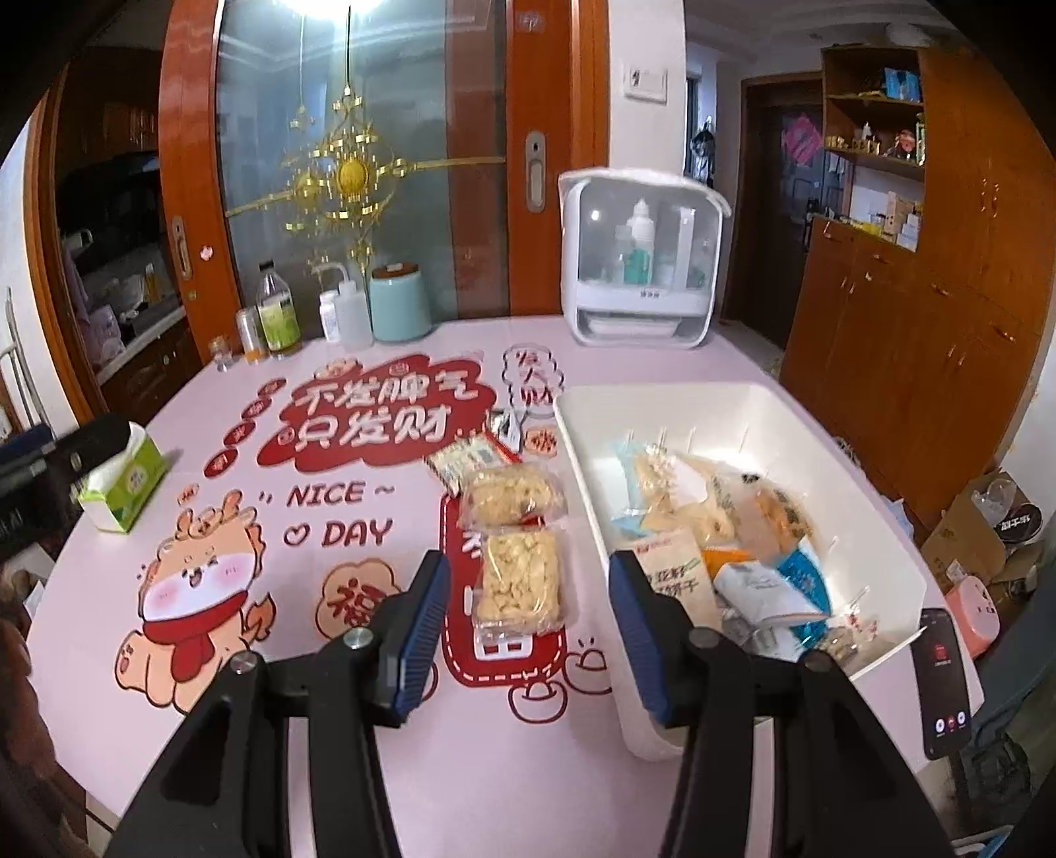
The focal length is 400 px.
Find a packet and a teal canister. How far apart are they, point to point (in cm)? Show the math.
Packet: at (519, 594), depth: about 27.6 cm
Teal canister: at (401, 317), depth: about 66.6 cm
Offset across the image: about 41.0 cm
Depth offset = 66.6 - 27.6 = 39.0 cm
Straight-line distance = sqrt(offset across the image^2 + depth offset^2) = sqrt(41.0^2 + 39.0^2) = 56.6 cm
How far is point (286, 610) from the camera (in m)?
0.281
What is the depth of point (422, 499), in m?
0.391
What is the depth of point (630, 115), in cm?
54.2
